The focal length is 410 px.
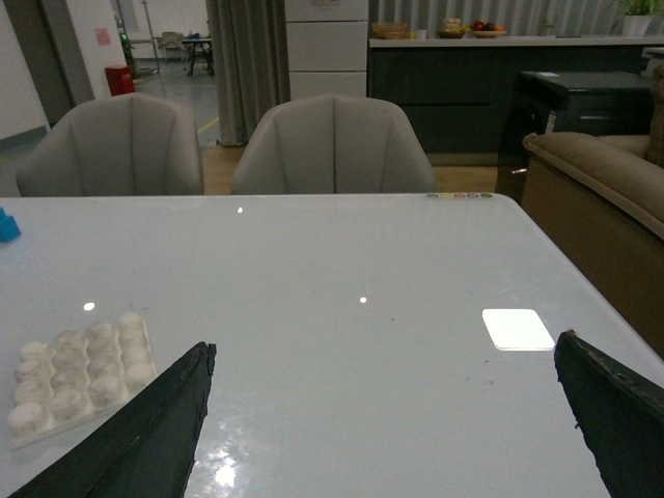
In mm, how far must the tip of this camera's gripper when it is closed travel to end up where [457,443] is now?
331

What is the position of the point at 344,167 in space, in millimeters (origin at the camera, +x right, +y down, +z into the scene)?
(30, -212, 1012)

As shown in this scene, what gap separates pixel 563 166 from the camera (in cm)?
142.8

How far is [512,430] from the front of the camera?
1.264ft

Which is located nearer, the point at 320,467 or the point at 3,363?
the point at 320,467

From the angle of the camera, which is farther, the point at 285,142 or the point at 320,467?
the point at 285,142

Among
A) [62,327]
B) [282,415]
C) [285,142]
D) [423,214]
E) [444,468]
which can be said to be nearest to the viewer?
[444,468]

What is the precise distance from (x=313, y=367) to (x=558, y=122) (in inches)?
68.29

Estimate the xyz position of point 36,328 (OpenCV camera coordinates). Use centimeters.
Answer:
(-37.6, 9.5, 52.0)

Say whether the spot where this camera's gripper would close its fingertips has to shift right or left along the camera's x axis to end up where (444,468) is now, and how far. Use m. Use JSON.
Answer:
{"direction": "right", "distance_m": 0.089}

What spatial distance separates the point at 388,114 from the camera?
1016mm

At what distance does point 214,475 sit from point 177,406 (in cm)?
31.9

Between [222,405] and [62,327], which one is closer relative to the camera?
[222,405]

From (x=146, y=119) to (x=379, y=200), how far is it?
62.8cm

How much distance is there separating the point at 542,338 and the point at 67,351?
0.538m

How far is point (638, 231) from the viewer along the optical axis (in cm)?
108.3

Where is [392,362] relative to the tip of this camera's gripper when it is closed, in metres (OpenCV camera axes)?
(0.060, 0.099, 0.363)

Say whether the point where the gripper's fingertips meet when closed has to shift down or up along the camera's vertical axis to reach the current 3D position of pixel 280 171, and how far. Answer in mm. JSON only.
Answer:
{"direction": "up", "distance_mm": 221}

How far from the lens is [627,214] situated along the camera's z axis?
1.123m

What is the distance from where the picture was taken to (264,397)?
0.420 metres

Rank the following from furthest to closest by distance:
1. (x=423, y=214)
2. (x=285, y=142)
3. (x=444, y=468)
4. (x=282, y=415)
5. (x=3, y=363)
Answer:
(x=285, y=142) → (x=423, y=214) → (x=3, y=363) → (x=282, y=415) → (x=444, y=468)

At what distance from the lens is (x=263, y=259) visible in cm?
66.5

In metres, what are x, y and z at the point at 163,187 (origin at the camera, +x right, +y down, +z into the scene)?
(-0.420, -0.166, 1.022)

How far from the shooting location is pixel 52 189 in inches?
40.15

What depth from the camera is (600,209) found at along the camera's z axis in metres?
1.241

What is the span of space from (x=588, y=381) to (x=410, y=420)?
33.9 cm

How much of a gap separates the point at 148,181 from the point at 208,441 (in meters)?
0.821
